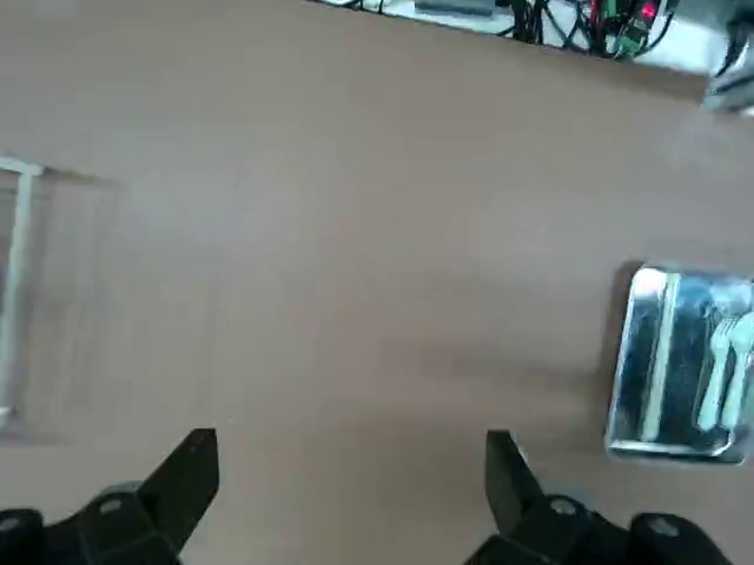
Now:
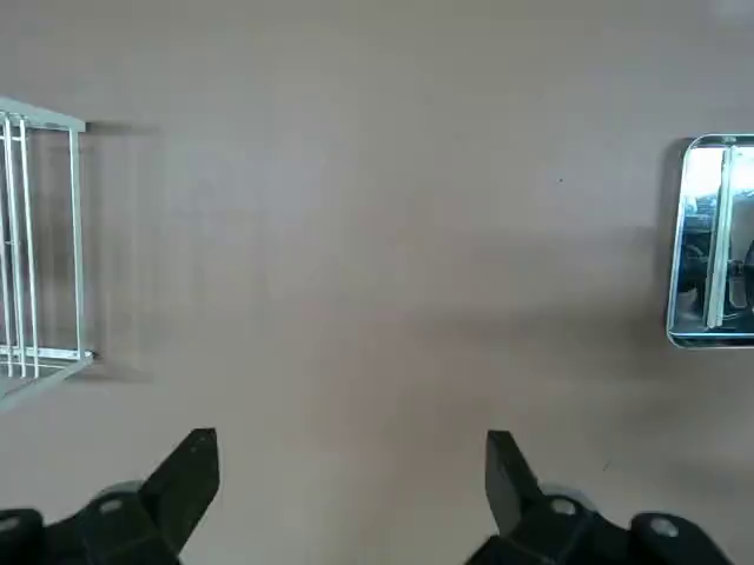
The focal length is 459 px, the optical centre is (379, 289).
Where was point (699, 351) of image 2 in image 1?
[634, 460]
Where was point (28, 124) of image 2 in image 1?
out of view
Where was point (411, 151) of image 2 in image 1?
[378, 239]
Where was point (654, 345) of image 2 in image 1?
[593, 451]
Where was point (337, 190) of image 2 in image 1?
[299, 268]
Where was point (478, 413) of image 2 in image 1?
[418, 506]
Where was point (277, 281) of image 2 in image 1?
[226, 354]
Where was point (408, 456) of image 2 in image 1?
[341, 545]
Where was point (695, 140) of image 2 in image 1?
[644, 264]
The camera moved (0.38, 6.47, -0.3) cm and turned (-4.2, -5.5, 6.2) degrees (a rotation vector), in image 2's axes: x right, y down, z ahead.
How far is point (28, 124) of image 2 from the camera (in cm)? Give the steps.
Match in image 1: out of view, so can't triangulate
Depth ~ 55.9 cm
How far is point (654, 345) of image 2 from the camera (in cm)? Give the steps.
Match in image 1: (593, 451)
Lens distortion: small
With the camera's turn undone = (593, 451) rotated by (4.2, 5.5, -6.2) degrees = (659, 395)
Shift in y = 395 - 345 = 50 px
Pixels from centre = 395 - 289 = 106 px
Depth = (focal length * move down - pixels from centre * move ahead) / shift = (459 * 6.47 - 106 * (-0.3)) / 50 = (2969.73 - (-31.8)) / 50 = 3001.53 / 50 = 60.0 cm
